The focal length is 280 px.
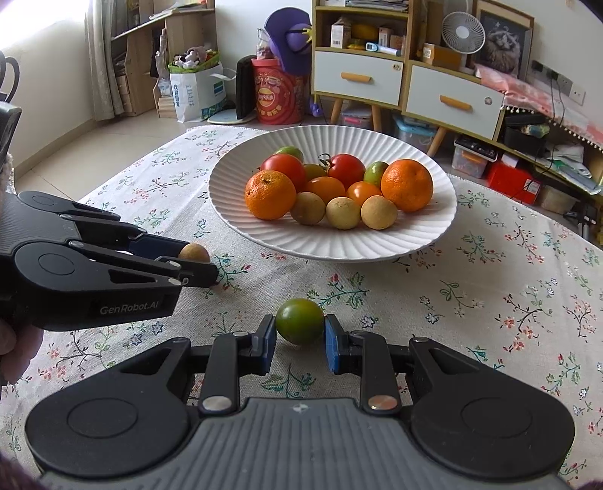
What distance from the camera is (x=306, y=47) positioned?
947mm

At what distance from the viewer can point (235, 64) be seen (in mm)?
1310

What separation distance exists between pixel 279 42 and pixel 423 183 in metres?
1.15

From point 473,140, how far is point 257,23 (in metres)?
1.22

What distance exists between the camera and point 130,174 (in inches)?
12.71

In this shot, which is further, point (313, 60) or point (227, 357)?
point (313, 60)

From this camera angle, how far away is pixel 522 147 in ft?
2.37

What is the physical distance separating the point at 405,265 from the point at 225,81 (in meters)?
1.58

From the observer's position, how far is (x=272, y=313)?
0.18 m

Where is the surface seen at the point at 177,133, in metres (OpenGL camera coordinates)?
(-0.645, 0.651, -1.285)

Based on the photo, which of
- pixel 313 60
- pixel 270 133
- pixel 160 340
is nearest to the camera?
pixel 160 340

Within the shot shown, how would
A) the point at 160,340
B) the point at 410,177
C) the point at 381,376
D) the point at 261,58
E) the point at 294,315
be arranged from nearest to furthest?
the point at 381,376 < the point at 294,315 < the point at 160,340 < the point at 410,177 < the point at 261,58

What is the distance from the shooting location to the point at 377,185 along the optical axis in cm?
22.1

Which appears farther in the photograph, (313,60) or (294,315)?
(313,60)

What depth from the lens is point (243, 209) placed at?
0.673 ft

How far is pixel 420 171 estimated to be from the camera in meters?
0.19

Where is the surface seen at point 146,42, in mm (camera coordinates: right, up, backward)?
(-1110, 1553, -1356)

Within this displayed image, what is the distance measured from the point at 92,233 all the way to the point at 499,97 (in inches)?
44.05

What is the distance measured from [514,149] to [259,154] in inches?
39.68

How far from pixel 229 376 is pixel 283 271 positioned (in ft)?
0.44

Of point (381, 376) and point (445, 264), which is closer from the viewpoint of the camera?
point (381, 376)

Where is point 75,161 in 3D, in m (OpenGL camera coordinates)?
(-1.315, 0.553, -1.183)

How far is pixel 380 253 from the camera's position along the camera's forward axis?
159mm
